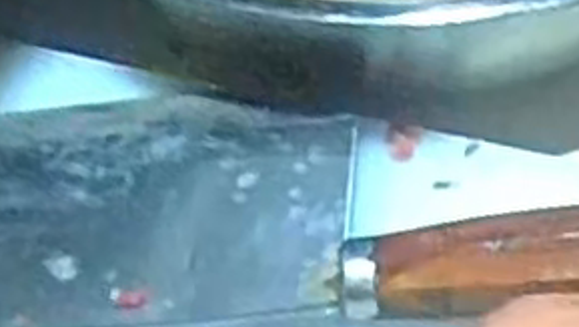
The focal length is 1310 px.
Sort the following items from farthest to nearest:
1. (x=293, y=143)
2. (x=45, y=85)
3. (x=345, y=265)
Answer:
(x=45, y=85), (x=293, y=143), (x=345, y=265)

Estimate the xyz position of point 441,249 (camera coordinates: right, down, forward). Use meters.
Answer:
(0.041, 0.023, 0.349)

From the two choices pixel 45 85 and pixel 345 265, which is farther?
pixel 45 85

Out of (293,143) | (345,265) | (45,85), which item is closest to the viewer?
(345,265)

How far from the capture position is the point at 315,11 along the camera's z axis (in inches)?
15.14

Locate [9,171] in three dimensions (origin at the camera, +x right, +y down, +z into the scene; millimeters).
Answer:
(-89, 3, 420)

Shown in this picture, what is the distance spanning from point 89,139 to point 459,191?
0.394 feet

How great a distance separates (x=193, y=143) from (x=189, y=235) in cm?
4.1

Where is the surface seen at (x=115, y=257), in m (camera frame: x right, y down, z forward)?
(-0.051, 0.027, 0.384)

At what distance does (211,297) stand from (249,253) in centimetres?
1.8

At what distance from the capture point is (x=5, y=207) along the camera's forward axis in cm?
40.8

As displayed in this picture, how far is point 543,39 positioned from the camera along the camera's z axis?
0.425 metres

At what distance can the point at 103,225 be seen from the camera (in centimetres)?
39.6

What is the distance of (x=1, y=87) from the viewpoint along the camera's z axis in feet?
1.490

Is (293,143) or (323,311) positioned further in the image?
(293,143)

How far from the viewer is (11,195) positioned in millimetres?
412

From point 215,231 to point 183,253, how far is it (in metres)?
0.012

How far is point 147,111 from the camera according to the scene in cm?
43.1

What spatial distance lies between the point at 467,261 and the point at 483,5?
80mm

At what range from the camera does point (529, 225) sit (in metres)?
0.348

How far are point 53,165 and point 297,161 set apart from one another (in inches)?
3.12

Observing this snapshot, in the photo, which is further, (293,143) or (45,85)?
(45,85)

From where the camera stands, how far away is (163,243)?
1.264 feet
